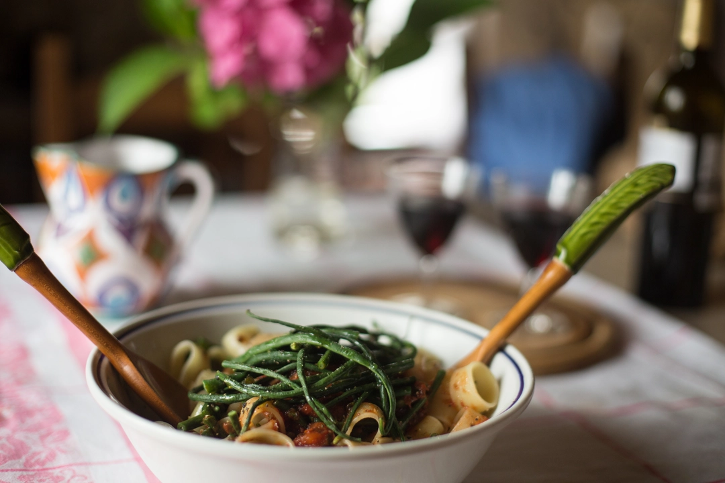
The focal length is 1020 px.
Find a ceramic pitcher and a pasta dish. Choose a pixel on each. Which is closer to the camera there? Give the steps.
Ceramic pitcher: pixel (116, 218), depth ≈ 83.2 cm
Pasta dish: pixel (327, 389), depth ≈ 61.4 cm
Comparison: 61.4 < 83.2
Closer to the camera: pasta dish
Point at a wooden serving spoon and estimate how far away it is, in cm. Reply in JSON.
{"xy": [563, 265], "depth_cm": 64.9}
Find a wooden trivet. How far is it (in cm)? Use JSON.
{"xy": [535, 337], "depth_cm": 84.8}
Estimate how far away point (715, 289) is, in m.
0.995
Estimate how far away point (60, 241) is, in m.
0.836
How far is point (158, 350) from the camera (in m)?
0.676
